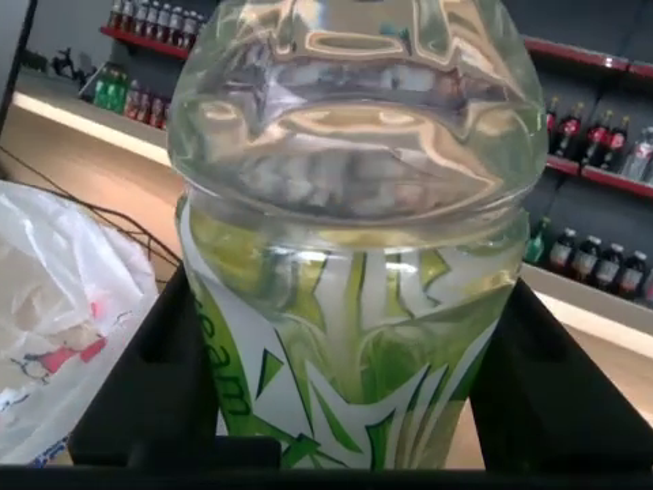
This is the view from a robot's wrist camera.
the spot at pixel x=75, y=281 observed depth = 37.8 centimeters
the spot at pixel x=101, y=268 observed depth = 37.4 centimeters
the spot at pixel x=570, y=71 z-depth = 174.2 centimeters
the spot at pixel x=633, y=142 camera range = 167.7 centimeters
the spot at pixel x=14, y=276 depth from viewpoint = 38.1 centimeters
